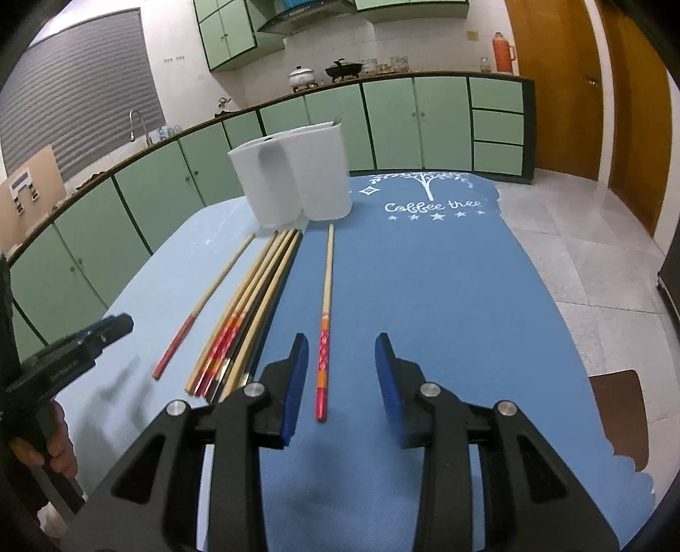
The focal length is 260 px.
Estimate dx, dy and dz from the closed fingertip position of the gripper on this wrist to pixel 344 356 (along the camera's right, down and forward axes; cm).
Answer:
(0.1, 2.0, 5.0)

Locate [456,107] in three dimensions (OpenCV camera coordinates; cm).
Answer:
(75.2, -111.3, 131.3)

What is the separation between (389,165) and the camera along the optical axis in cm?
180.9

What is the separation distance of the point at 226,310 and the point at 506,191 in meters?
1.785

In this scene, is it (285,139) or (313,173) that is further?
(313,173)

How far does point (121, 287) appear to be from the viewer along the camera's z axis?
3.575 ft

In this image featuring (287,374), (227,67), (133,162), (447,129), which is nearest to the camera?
(287,374)

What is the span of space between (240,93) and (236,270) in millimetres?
2915

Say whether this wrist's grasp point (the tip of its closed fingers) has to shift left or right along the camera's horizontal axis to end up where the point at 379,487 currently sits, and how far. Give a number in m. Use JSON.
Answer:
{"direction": "right", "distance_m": 0.020}

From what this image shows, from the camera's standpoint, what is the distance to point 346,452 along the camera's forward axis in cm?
12.6

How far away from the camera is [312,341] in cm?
19.6

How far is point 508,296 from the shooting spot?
18.7cm

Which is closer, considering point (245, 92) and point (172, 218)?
point (172, 218)

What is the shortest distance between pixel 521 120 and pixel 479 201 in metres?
1.595

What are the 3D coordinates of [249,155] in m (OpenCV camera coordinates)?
(-0.116, -0.155, 0.288)

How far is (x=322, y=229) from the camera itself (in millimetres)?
326

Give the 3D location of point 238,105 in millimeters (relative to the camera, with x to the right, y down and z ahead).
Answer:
(-1102, -1856, 2196)

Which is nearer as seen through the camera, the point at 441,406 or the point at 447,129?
the point at 441,406

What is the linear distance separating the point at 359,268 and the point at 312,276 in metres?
0.047

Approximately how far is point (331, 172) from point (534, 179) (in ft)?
6.662

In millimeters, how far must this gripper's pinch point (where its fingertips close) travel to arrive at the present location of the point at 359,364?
50

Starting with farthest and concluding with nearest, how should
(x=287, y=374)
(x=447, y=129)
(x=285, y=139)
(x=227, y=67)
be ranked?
(x=227, y=67), (x=447, y=129), (x=285, y=139), (x=287, y=374)

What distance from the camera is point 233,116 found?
1622 millimetres

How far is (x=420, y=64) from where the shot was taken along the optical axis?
5.041 ft

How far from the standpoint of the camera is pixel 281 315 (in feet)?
0.733

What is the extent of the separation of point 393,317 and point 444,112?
1748mm

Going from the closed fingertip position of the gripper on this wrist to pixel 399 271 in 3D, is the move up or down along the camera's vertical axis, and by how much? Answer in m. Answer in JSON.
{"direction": "up", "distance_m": 0.042}
